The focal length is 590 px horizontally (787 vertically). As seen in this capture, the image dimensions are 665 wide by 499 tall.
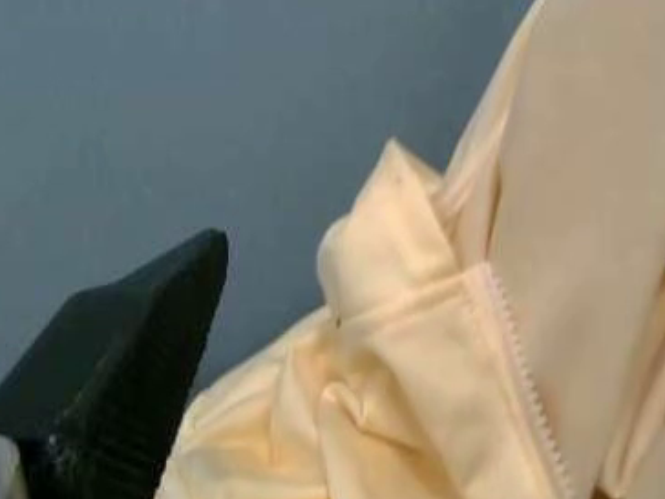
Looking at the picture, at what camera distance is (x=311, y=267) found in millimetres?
478

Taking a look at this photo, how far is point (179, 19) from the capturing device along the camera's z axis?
38.6cm

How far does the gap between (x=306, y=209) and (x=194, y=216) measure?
0.264ft

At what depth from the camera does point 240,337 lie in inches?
18.97

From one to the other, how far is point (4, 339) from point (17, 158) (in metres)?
0.100

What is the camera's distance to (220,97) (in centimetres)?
41.0

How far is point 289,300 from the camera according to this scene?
0.484m

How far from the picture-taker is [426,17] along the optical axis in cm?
43.2

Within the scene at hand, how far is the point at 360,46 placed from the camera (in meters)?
0.425

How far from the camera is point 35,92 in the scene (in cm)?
37.8

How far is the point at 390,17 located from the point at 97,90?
0.640 feet

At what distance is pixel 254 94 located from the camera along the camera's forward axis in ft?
1.362

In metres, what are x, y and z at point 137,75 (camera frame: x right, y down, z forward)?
(-0.120, -0.081, 0.391)

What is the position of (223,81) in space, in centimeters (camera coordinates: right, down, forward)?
(-7.1, -8.4, 40.7)

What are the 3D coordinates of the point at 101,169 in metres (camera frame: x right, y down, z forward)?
(-0.147, -0.039, 0.405)

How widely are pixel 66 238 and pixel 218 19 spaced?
0.148m

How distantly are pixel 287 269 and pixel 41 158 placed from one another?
0.174 meters

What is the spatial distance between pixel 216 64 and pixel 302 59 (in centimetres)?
5.7
